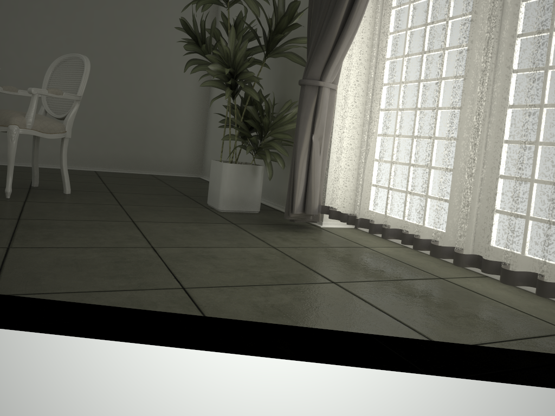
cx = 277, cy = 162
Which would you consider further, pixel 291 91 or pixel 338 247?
pixel 291 91

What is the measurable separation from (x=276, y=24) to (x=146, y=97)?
9.38 feet

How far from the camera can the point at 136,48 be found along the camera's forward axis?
553cm

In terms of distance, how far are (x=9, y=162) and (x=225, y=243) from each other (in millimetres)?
1646

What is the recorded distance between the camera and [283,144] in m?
3.61

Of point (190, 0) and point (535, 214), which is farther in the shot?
point (190, 0)

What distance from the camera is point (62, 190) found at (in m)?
3.69

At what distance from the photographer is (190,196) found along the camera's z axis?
13.5 ft

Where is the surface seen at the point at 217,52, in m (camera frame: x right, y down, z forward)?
(-0.40, -0.73, 3.18)

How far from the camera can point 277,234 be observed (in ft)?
9.24

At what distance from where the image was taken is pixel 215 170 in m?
3.57

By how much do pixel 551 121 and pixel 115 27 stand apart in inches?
190

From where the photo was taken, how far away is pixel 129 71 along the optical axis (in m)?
5.51

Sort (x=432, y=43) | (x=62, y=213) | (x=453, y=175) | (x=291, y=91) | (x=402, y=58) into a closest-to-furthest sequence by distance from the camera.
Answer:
1. (x=453, y=175)
2. (x=432, y=43)
3. (x=402, y=58)
4. (x=62, y=213)
5. (x=291, y=91)

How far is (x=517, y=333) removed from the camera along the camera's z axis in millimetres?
1573

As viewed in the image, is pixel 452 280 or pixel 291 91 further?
pixel 291 91

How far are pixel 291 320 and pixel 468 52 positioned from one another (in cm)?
140

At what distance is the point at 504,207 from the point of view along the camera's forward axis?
1931 mm

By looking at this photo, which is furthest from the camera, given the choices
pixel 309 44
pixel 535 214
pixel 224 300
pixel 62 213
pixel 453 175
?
pixel 309 44

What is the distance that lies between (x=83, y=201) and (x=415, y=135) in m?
2.22

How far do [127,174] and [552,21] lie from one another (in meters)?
4.63

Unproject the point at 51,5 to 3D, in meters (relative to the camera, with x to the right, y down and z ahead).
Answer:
(-2.42, -1.69, 5.12)

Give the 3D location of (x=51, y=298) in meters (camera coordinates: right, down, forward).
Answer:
(-0.69, 0.41, 1.45)
